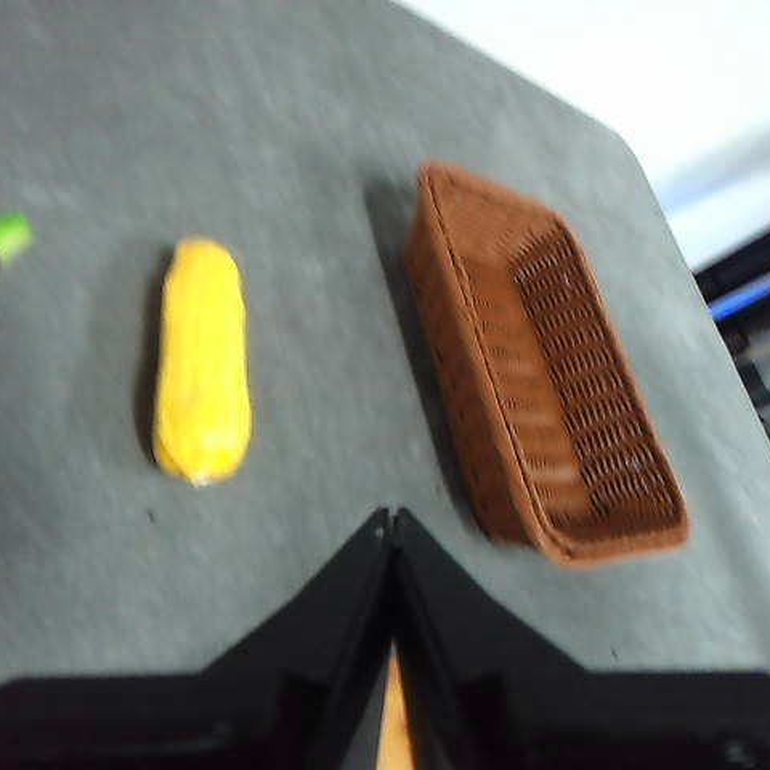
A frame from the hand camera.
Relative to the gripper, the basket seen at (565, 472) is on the right.
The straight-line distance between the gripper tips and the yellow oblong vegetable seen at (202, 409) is 20.2 centimeters.
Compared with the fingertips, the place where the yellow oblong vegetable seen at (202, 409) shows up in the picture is higher.
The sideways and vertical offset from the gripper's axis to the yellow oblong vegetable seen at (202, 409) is 8.2 centimeters left and 4.9 centimeters down.
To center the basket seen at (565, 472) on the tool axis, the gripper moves 13.2 centimeters right and 18.2 centimeters down.
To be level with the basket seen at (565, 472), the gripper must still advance 37.9 centimeters.
